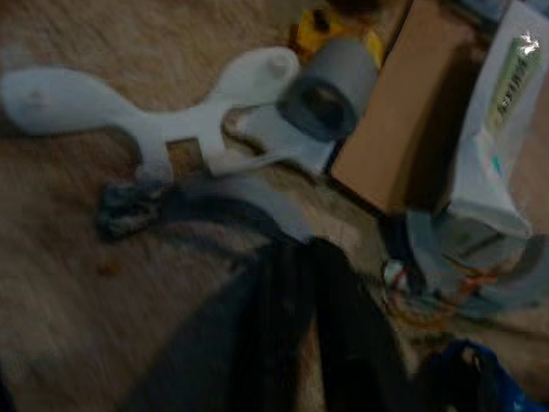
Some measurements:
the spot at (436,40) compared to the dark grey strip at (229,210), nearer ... dark grey strip at (229,210)
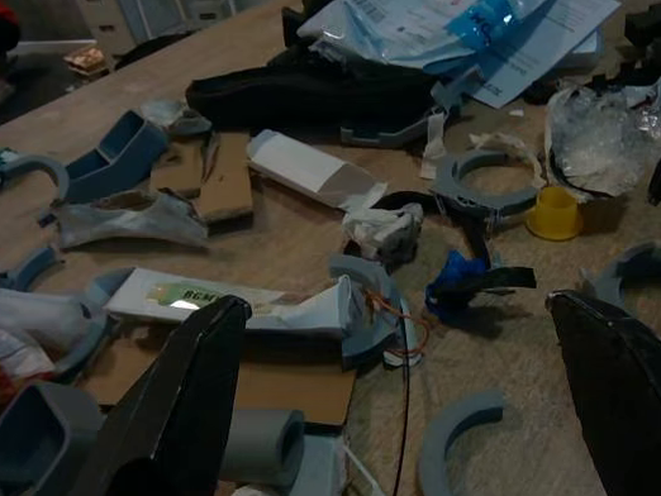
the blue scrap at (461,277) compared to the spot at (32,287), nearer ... blue scrap at (461,277)
